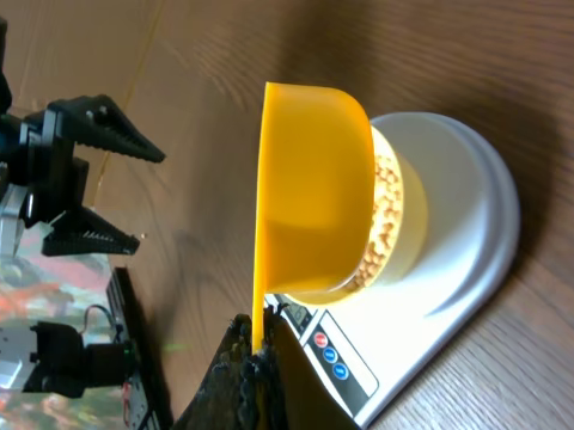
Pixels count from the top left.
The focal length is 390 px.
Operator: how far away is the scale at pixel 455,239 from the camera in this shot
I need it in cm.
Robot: roughly 22.6cm
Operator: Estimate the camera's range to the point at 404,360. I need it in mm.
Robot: roughly 255mm
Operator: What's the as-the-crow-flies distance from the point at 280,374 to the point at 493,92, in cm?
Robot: roughly 25.9cm
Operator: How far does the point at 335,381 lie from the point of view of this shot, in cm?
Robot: roughly 29.6cm
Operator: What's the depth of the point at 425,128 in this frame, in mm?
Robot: roughly 252mm
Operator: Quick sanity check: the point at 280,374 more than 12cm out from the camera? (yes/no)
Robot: no
